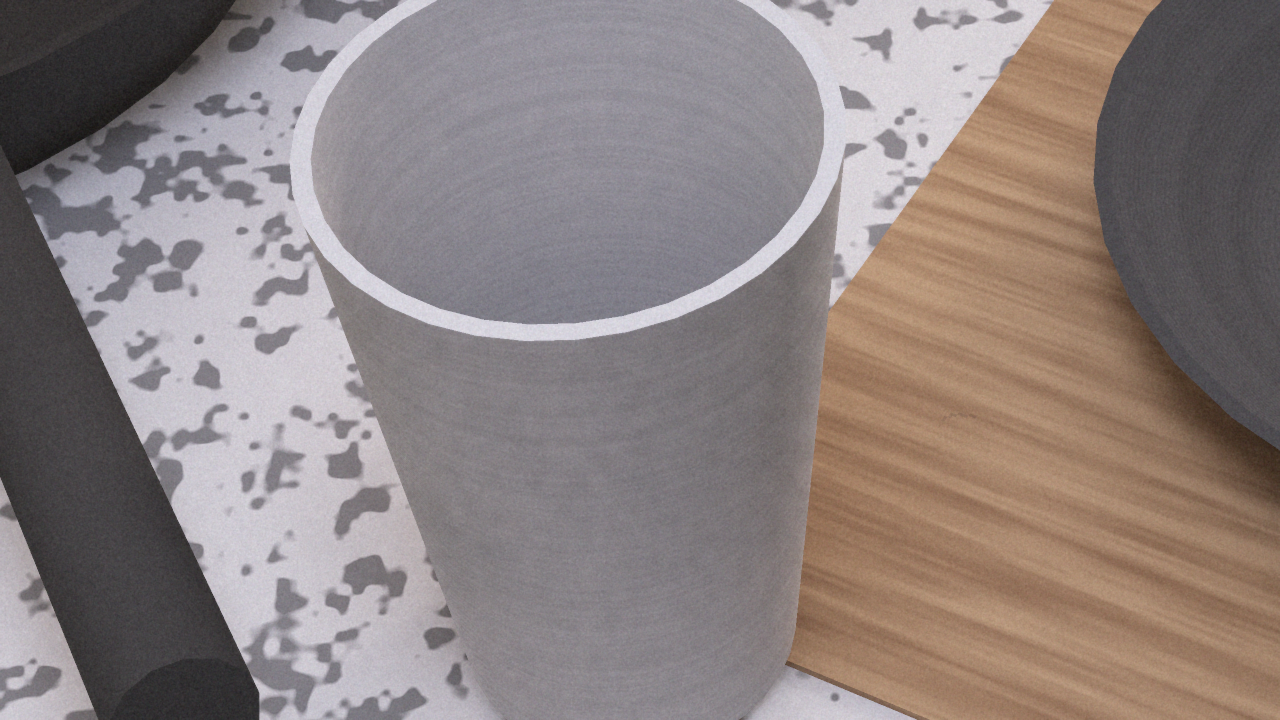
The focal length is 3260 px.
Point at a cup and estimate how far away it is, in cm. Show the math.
Pixel: (609, 436)
Endpoints: (355, 360), (822, 360)
Span in the image = 822 - 355 = 467 px
True span ~ 6.8 cm
Depth = focal length * true span / span in the image = 3260 * 6.8 / 467 = 47.5 cm
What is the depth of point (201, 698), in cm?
45.4
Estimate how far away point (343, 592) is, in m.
0.553
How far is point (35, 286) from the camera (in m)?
0.530
